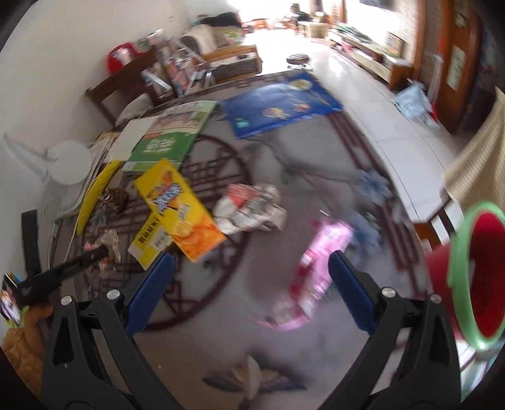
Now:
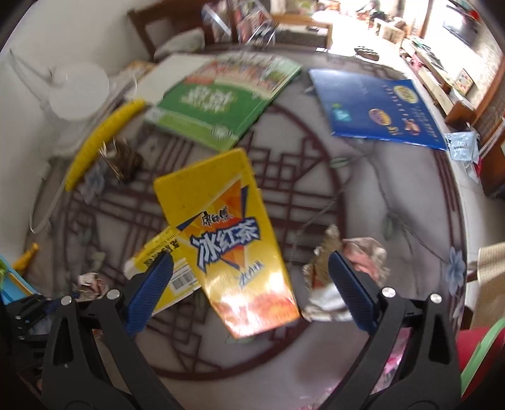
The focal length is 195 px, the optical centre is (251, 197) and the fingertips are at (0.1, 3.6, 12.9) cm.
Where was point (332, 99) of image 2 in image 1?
[236, 116]
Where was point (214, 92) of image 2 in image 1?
[163, 140]
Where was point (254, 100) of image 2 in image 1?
[187, 136]
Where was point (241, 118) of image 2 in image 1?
[181, 150]
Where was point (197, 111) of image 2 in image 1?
[154, 155]
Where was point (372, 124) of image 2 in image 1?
[266, 119]
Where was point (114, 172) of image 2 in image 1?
[111, 208]
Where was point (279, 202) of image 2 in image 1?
[209, 188]
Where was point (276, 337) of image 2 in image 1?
[225, 265]
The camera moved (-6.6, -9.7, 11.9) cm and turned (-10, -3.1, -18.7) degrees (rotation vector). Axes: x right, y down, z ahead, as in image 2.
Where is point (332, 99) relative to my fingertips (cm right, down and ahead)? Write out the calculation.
In image 1: (236, 116)
Lens distortion: too large to triangulate
Depth by eye ≈ 25.6 cm
Right of the camera ≈ 12.7 cm
Down from the camera ≈ -15.3 cm
From the fingertips = (right, down, depth) − fingertips = (12.7, -15.3, 25.6) − (0.1, 3.6, 12.9) = (12.6, -18.9, 12.7) cm
Would closing now pinch that exact spot? no
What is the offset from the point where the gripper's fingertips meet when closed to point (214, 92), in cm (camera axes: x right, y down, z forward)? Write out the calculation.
In image 1: (163, 140)
Lens distortion: too large to triangulate
Depth by eye ≈ 27.8 cm
Right of the camera ≈ -5.9 cm
Down from the camera ≈ -17.1 cm
From the fingertips = (right, down, depth) − fingertips = (-5.9, -17.1, 27.8) − (0.1, 3.6, 12.9) = (-6.0, -20.7, 14.9) cm
Would closing now pinch that exact spot? no
